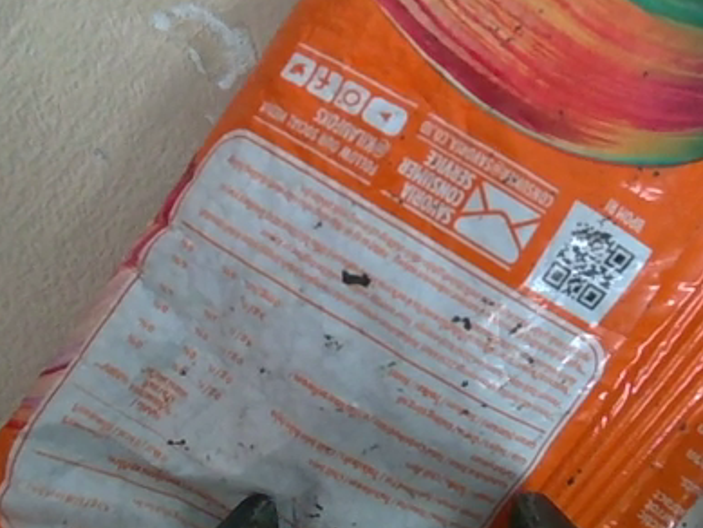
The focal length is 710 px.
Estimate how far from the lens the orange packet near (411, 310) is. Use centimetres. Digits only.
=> 8.4
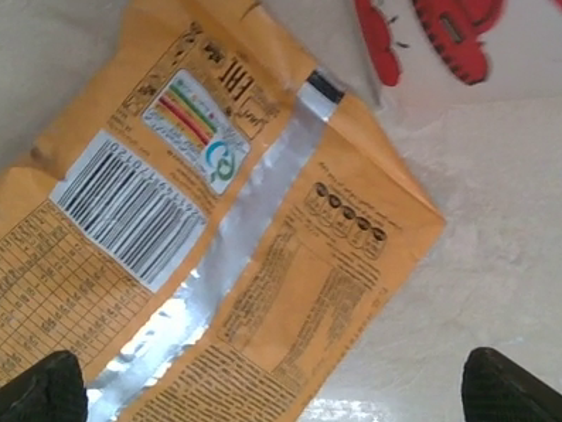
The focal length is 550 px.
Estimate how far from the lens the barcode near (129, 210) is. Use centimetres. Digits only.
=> 16.8
